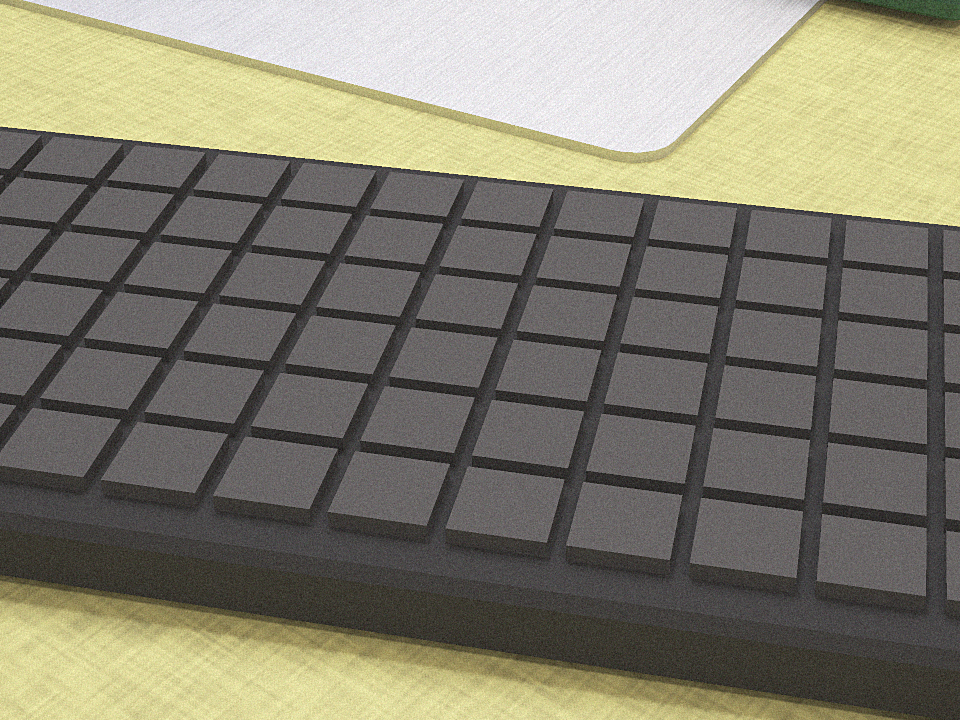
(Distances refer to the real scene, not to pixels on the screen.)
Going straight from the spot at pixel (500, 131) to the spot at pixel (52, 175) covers 11.0 cm.
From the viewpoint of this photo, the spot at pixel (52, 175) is 36.3 cm away.
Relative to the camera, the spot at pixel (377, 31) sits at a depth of 45.8 cm.
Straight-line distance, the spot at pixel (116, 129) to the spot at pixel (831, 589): 23.1 cm.
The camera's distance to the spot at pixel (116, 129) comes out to 41.7 cm.
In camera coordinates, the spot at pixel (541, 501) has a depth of 27.3 cm.
